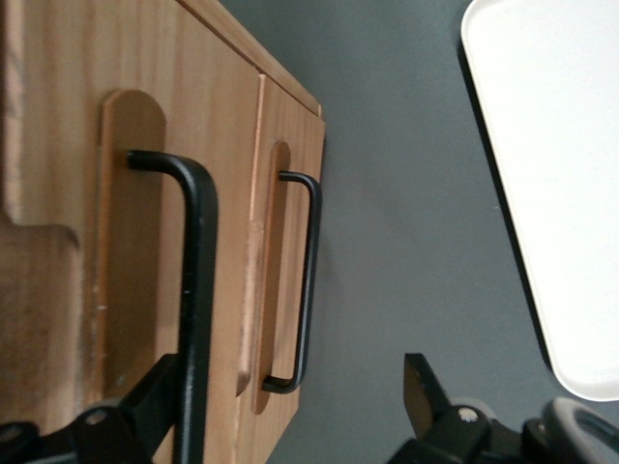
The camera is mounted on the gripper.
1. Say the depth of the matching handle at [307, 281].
around 28.2 centimetres
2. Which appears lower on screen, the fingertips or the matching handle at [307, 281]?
the fingertips
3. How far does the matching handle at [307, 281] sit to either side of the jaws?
0.4 centimetres right
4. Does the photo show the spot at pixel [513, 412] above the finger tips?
no
